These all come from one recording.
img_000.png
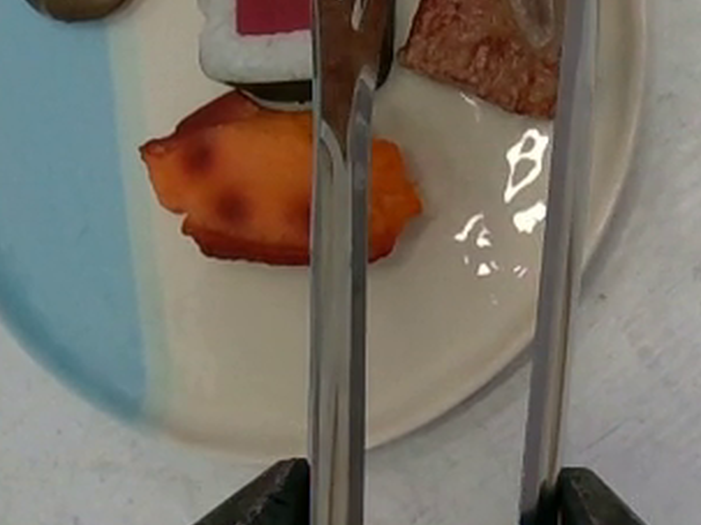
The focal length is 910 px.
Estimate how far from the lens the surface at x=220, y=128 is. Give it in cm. 23.7 cm.
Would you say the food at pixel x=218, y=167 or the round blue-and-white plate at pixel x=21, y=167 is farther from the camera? The round blue-and-white plate.
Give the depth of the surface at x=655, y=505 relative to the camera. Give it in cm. 21.5 cm.
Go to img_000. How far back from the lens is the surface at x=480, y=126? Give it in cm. 22.7 cm.
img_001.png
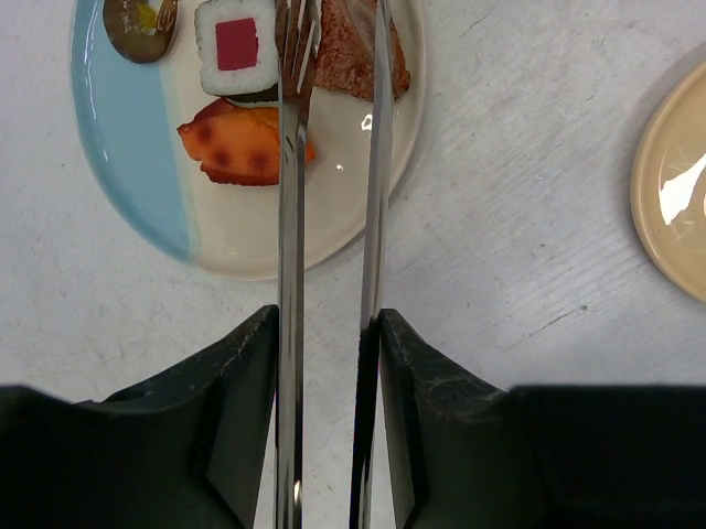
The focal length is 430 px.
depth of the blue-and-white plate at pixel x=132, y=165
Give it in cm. 25.9 cm.
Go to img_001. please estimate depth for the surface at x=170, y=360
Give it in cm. 29.4 cm.
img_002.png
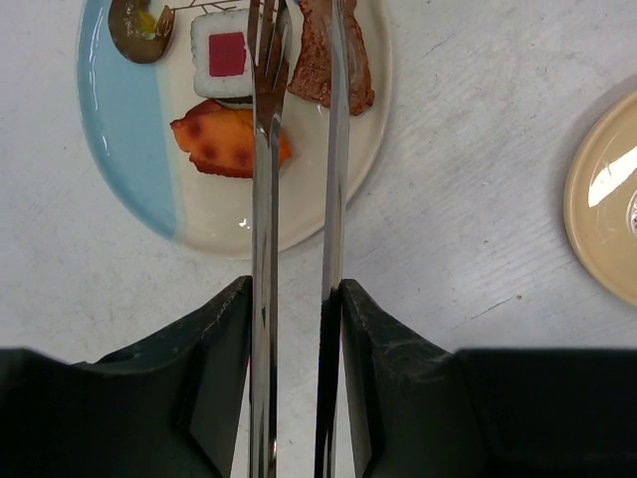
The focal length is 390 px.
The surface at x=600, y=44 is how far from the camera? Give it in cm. 17.6 cm.
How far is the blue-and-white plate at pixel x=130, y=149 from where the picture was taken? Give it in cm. 26.3 cm.
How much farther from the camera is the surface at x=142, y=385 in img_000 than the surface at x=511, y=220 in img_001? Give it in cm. 6.3 cm.
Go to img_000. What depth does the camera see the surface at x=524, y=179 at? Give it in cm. 22.3 cm.
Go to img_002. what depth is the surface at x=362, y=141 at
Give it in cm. 21.1 cm.
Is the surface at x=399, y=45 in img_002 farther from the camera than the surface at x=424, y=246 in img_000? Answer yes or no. No.
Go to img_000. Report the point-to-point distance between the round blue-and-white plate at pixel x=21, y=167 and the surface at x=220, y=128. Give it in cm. 7.9 cm.
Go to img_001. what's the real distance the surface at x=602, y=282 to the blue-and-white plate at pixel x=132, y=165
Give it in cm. 26.2 cm.
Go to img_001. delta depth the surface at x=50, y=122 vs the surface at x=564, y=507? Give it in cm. 25.4 cm.
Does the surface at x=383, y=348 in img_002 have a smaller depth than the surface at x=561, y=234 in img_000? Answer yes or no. Yes.
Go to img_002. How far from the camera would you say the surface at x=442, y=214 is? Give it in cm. 21.4 cm.
